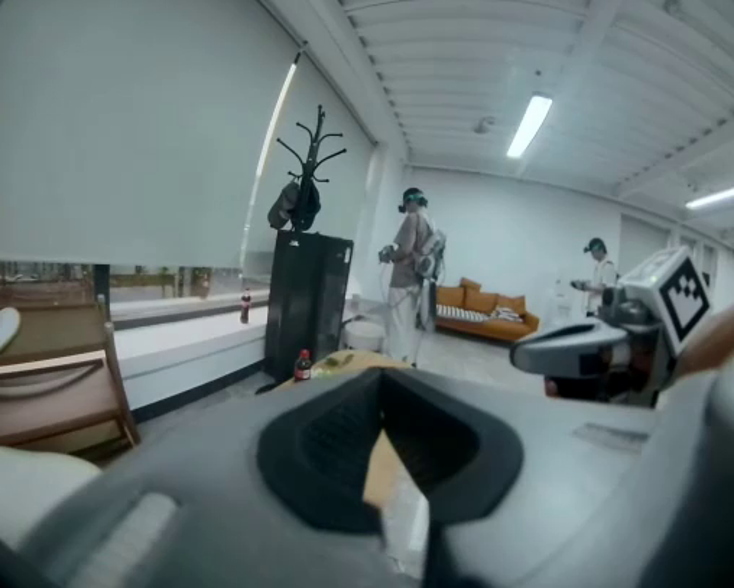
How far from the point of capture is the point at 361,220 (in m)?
2.83

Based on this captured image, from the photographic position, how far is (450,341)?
2797 mm

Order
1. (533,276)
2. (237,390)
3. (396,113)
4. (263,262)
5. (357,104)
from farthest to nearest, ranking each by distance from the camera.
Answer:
(533,276)
(396,113)
(357,104)
(263,262)
(237,390)

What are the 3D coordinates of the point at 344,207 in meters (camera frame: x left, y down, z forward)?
(0.264, -0.996, 2.369)

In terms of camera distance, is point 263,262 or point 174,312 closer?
point 174,312

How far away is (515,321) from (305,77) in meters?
3.77

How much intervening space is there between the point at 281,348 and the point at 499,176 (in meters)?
3.85

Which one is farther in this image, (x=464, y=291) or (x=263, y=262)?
(x=464, y=291)

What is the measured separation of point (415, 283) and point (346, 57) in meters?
2.10

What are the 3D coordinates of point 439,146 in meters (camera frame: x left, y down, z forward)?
(-1.174, -2.324, 2.872)

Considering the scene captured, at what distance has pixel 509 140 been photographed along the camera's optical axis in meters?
2.17

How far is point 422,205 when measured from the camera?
68.00 inches

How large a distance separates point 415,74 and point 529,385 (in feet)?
10.92

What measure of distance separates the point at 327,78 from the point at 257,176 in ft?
4.10

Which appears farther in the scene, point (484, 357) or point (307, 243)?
point (484, 357)

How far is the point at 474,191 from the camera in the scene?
309.2 centimetres

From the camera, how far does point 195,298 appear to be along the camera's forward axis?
4.004ft

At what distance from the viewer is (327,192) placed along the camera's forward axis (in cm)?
201.0

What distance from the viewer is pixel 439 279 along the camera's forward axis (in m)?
3.48

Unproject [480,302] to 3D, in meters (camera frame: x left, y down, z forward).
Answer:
(-1.741, 0.172, 3.154)

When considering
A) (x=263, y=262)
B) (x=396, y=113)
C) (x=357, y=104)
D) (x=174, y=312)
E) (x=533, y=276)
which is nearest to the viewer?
(x=174, y=312)

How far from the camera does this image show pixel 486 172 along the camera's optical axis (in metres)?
2.90

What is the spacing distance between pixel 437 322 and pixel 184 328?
2820 millimetres
